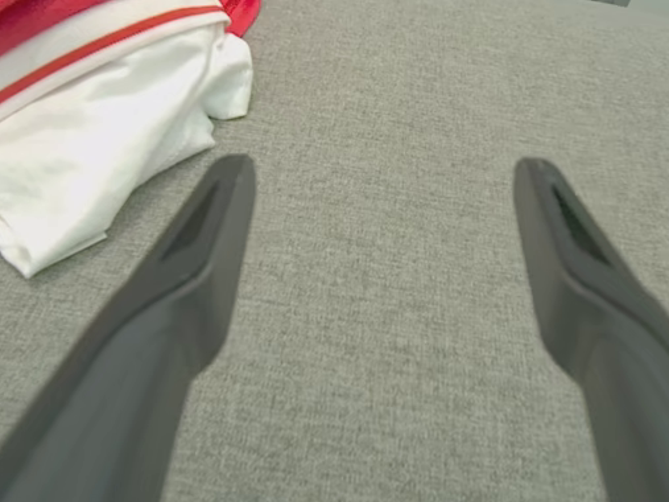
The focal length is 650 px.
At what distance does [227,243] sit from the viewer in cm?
9.0

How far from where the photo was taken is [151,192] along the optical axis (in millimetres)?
227

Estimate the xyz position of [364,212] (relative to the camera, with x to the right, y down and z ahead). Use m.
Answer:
(0.011, -0.014, 0.230)

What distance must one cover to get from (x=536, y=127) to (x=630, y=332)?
0.708 feet

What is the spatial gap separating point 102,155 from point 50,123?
0.074ft

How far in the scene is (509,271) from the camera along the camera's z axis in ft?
0.720

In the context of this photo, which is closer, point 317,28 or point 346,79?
point 346,79

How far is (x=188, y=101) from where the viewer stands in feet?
0.737

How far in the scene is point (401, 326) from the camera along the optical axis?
0.203 meters

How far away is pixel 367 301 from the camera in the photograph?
207mm

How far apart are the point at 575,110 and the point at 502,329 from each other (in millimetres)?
133

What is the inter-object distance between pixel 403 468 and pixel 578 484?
1.87 inches

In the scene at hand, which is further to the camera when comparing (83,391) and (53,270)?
(53,270)

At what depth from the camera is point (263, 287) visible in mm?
207

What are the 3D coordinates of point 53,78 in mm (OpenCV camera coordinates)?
(-92, -57, 208)

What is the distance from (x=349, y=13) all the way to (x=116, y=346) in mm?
291

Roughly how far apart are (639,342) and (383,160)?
0.599ft

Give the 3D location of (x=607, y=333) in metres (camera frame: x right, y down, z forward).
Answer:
(0.031, 0.009, 0.075)

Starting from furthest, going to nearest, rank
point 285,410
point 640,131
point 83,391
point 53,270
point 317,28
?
point 317,28, point 640,131, point 53,270, point 285,410, point 83,391

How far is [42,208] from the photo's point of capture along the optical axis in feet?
0.657

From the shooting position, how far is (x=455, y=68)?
0.984ft

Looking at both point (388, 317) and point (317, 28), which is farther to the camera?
point (317, 28)

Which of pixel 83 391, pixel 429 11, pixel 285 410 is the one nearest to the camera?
pixel 83 391
